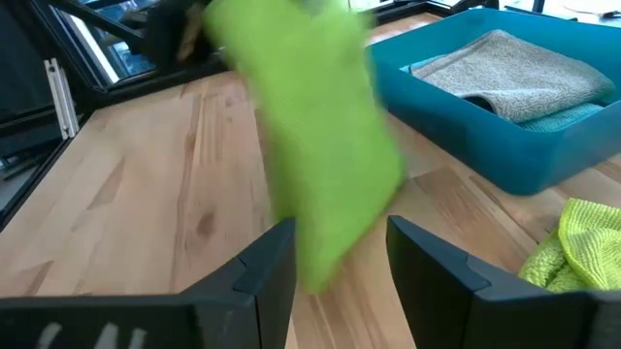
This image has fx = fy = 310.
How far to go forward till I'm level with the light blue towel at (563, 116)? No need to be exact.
Estimated 19 centimeters.

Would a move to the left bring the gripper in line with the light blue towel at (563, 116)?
No.

